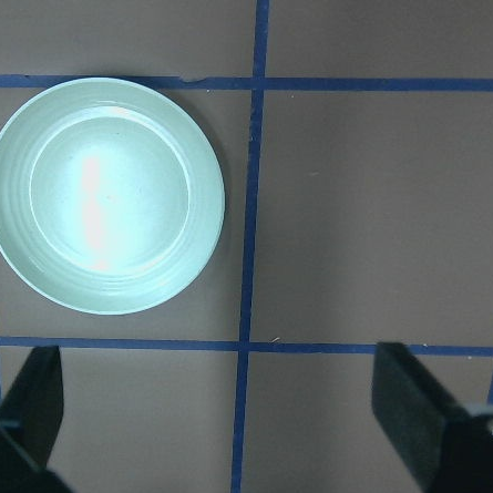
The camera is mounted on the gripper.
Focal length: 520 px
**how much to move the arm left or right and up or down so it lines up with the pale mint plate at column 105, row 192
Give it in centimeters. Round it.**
8 centimeters left, 1 centimeter up

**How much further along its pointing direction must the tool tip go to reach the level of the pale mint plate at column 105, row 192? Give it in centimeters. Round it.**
29 centimeters

